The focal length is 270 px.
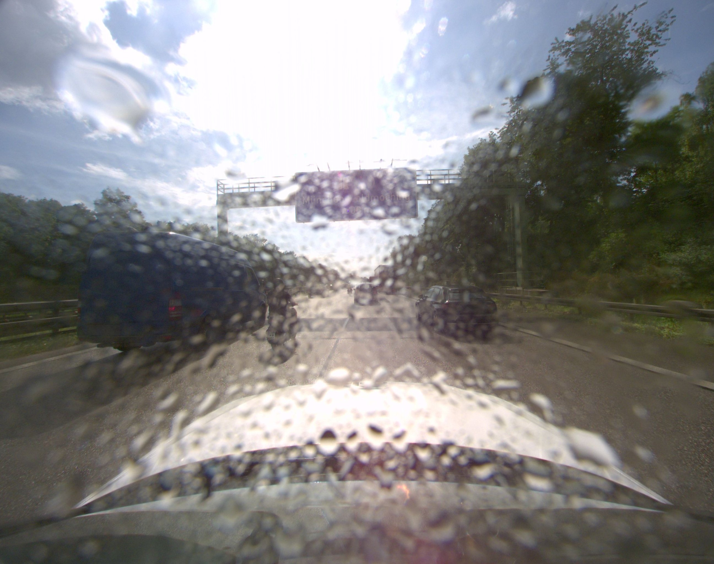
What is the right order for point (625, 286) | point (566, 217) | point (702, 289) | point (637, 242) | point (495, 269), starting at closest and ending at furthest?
point (702, 289), point (625, 286), point (637, 242), point (566, 217), point (495, 269)

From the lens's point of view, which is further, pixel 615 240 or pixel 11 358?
pixel 615 240

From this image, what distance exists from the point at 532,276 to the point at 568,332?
14.5 metres

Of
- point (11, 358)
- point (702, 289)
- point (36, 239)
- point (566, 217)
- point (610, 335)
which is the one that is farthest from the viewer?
point (36, 239)

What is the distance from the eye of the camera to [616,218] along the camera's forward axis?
15.0 meters

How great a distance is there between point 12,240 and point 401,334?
73.2m

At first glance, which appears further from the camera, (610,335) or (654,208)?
(654,208)

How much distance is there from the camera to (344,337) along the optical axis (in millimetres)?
7469

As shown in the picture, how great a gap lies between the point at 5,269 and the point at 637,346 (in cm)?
7087

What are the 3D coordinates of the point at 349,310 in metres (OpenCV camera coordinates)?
(-0.69, 1.67, 15.13)

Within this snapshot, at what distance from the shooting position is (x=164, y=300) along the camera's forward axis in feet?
16.3

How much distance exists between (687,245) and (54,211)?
277 feet

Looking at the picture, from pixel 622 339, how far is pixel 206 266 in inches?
410

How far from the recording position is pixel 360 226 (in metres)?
17.7

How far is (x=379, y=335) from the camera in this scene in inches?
307

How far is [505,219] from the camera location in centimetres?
3125

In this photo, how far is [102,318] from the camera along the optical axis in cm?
474

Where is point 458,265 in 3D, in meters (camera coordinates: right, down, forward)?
(14.64, -2.16, 40.38)

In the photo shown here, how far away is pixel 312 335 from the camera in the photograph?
7.85 m

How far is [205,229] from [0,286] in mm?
32727

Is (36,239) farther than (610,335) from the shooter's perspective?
Yes

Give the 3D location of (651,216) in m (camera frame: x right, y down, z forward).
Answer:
(15.02, -3.25, 13.86)

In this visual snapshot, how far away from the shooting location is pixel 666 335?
6.99 m
